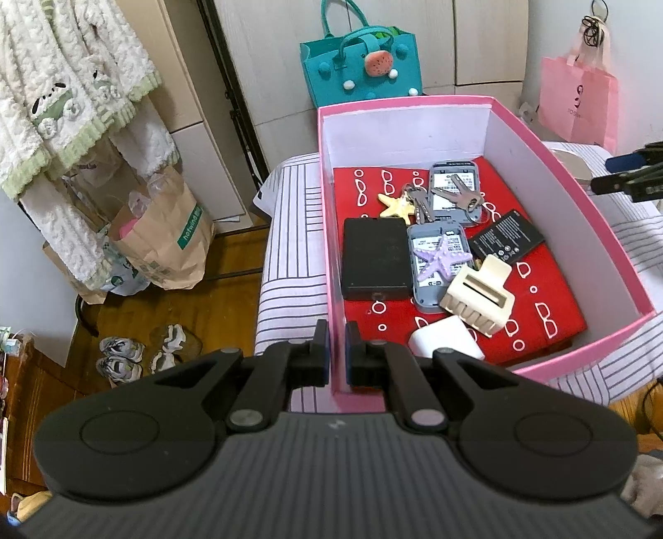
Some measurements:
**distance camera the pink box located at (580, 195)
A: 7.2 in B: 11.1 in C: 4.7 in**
A

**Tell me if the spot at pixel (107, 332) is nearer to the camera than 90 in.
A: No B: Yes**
B

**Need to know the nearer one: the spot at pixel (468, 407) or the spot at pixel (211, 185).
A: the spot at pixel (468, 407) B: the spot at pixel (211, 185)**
A

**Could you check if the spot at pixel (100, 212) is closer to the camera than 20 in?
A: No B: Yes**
A

